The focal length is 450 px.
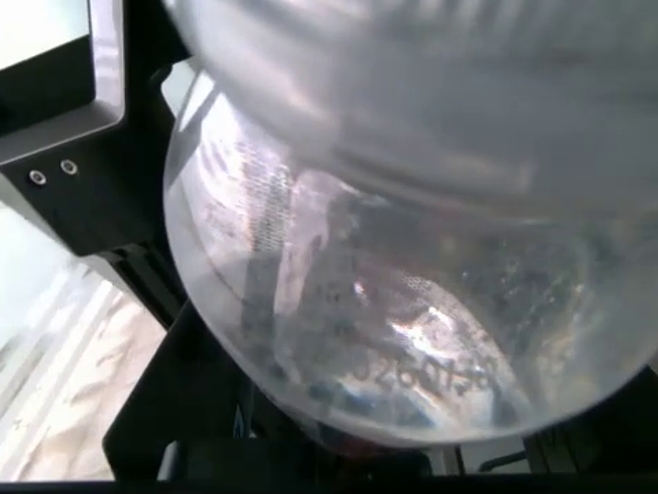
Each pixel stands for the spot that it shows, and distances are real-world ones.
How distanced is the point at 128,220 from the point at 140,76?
8.3cm

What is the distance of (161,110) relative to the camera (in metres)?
0.23

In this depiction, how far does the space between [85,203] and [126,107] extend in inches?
2.85

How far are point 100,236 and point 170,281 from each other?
2.10 inches

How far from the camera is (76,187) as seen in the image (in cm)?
23.6

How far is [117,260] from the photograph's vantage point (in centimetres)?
27.7

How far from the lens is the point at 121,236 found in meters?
0.26

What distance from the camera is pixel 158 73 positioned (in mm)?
208

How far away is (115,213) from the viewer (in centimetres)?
24.8

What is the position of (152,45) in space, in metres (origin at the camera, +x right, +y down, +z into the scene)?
(-0.079, -0.090, 0.201)

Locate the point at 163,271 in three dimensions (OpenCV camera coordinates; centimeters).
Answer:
(-10.4, 1.5, 28.5)

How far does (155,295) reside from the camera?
0.30 m

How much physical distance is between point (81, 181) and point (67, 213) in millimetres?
25

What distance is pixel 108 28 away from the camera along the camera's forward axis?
18.2 centimetres

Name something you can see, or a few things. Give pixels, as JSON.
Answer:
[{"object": "clear plastic bottle", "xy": [442, 275]}]
